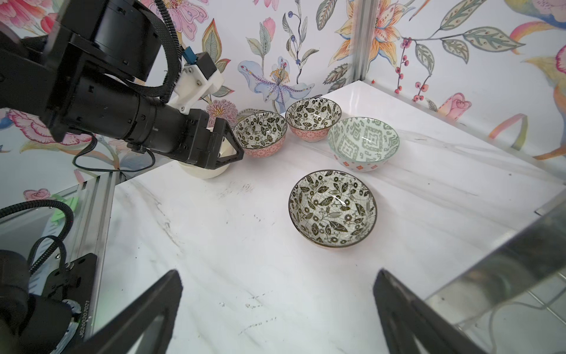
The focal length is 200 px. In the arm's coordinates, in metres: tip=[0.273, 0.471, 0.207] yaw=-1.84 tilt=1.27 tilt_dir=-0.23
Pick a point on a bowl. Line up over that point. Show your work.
Bowl: at (333, 208)
Where the gripper would land: (296, 340)
Offset right in the image ≈ 0.073 m
Offset up in the image ≈ 0.151 m
Image right, in the arm's axes = (cos(yaw), sin(yaw)) = (cos(-1.84), sin(-1.84)) = (-0.266, -0.964)
Image up, in the arm's axes = (-sin(yaw), cos(yaw)) = (0.964, -0.266)
Move = offset right × image right + offset up × image up = 0.073 × (-0.266, -0.964) + 0.151 × (0.964, -0.266) = (0.126, -0.111) m
New position = tip + move = (0.273, 0.471) + (0.126, -0.111) = (0.399, 0.360) m
Length of the move = √(0.126² + (-0.111)²) = 0.168 m
Lined up before the move (within 0.02 m)? 0.168 ≥ 0.02, so no
